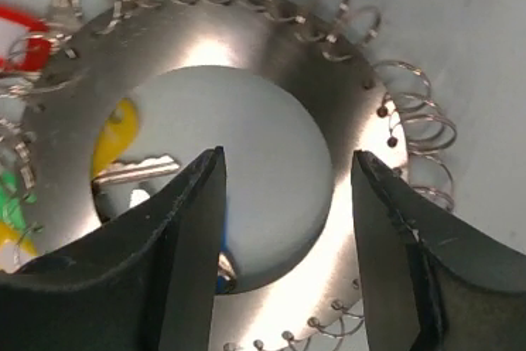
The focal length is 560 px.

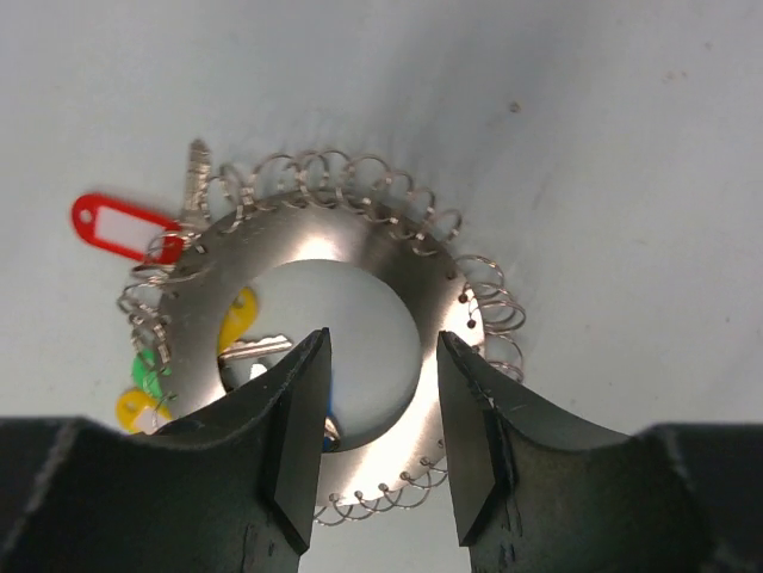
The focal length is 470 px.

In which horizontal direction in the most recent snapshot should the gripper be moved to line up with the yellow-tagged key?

Left

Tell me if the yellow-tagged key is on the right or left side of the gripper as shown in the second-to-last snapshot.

Left

